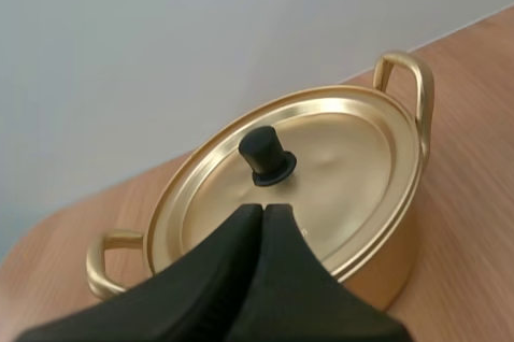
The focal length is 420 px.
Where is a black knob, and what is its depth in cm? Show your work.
Position in the image: (271, 164)
Edge pixels: (254, 129), (280, 181)
Span in the image = sqrt((280 - 254)**2 + (181 - 129)**2) = 58 px
Physical span ~ 3.2 cm
Depth = focal length * physical span / span in the image = 420 * 3.2 / 58 = 23.2 cm
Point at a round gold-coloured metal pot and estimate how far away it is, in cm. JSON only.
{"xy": [361, 148], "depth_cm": 23.5}
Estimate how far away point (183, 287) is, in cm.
7.0
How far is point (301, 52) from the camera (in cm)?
41.9
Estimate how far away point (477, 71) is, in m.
0.36
